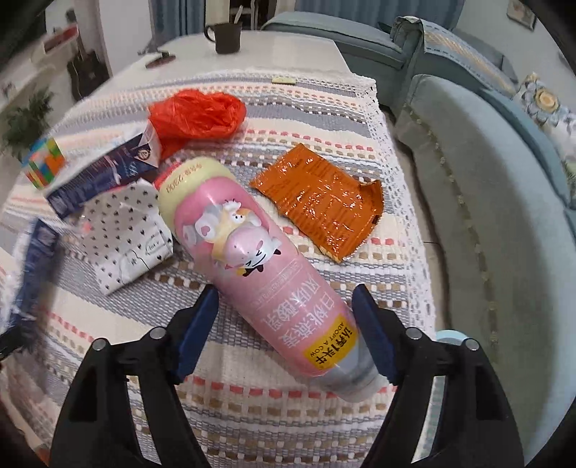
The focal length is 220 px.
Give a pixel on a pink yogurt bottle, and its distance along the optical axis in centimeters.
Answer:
[252, 252], 10.0 centimeters

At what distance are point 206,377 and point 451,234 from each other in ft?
2.42

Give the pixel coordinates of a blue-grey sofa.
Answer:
[486, 198]

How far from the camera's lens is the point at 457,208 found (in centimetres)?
53.9

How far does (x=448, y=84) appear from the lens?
1.779 ft

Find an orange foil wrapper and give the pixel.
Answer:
[320,205]

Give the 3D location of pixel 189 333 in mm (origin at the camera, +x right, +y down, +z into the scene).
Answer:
(-37, 38, 73)

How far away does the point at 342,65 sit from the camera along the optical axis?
0.43m

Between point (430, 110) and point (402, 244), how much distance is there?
2.666ft

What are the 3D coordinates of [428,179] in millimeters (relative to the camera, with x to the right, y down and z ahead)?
(527, -205, 691)

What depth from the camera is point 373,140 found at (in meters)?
0.25

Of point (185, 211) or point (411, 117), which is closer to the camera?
point (185, 211)

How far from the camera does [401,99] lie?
2.884 ft

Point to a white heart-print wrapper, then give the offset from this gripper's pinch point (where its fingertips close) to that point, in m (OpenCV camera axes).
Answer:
[122, 234], offset (-0.124, -0.037, 0.004)

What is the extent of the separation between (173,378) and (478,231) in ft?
2.27

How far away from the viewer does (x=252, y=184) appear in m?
0.19

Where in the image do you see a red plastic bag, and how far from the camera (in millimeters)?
(196,111), 182 millimeters

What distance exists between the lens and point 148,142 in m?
0.15

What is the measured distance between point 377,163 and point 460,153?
0.55 meters

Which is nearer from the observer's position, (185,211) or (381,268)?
(185,211)

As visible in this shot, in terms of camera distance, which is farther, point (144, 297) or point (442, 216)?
point (442, 216)

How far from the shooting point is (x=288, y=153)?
21.1 cm
